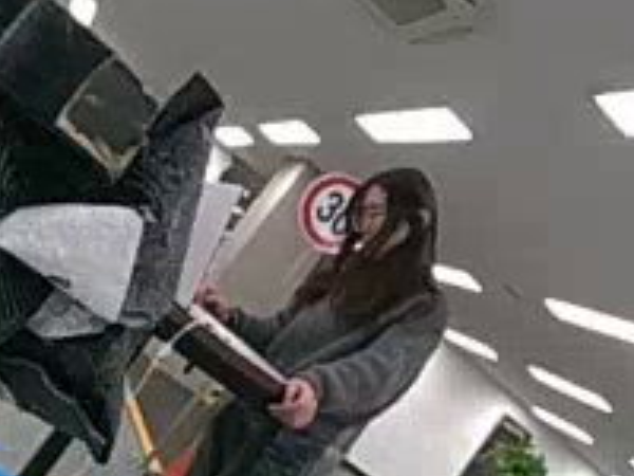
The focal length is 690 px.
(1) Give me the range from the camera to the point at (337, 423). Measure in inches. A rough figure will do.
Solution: Maybe 55 in.
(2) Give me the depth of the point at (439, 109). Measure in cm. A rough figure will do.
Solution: It's about 397 cm away.
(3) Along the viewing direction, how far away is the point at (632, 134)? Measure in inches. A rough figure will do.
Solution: Its depth is about 124 in.
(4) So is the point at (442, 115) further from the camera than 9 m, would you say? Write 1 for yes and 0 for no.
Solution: 0
